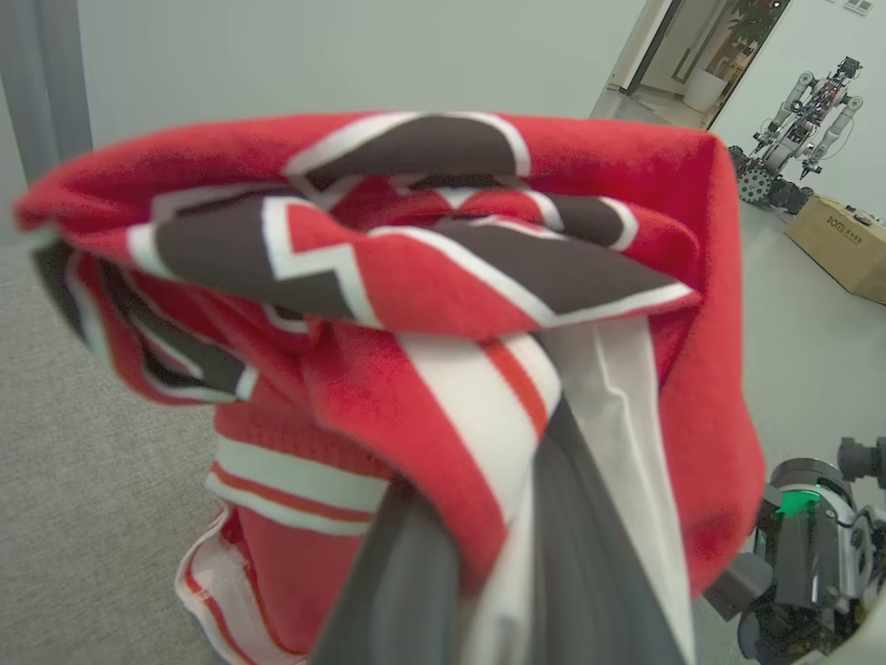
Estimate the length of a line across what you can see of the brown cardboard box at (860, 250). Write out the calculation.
Actual span ≈ 29.3 cm
Opposite edges: (838, 281), (879, 225)
Apparent span = √((879 − 838)² + (281 − 225)²) = 69 px
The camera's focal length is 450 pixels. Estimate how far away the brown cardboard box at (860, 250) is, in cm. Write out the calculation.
Depth = focal length × actual span / apparent span = 450 × 29.3 / 69 = 191.1 cm
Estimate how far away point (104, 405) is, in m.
0.211
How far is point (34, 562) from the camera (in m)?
0.161
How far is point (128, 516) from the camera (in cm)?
18.4
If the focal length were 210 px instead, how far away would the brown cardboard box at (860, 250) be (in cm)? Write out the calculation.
Depth = focal length × actual span / apparent span = 210 × 29.3 / 69 = 89.2 cm
